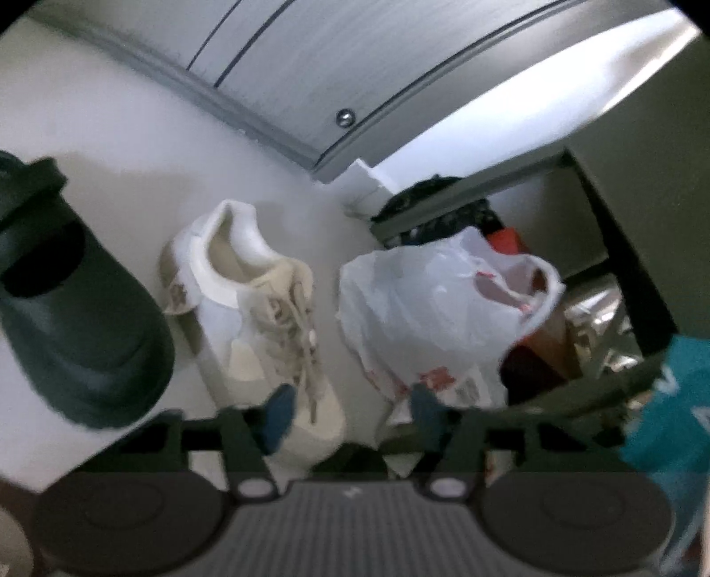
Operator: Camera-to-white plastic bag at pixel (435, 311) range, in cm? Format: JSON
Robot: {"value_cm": 36}
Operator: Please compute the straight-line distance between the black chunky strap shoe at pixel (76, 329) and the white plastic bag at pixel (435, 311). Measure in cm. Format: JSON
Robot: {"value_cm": 33}
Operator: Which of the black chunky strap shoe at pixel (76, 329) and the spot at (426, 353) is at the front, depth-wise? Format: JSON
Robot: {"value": "black chunky strap shoe at pixel (76, 329)"}
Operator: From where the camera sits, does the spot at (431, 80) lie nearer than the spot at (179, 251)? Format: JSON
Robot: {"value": false}
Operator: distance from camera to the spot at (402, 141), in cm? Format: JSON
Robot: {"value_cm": 45}
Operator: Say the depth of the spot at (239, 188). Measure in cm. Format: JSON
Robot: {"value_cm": 38}
